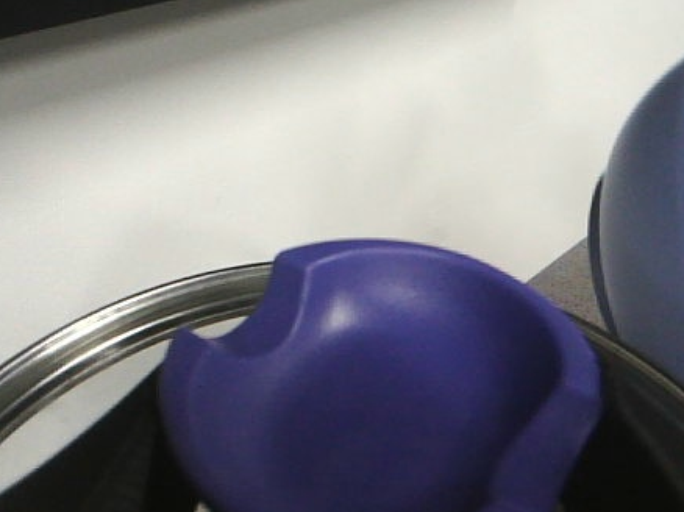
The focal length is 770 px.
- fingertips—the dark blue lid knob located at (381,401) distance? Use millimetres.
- approx. 11mm
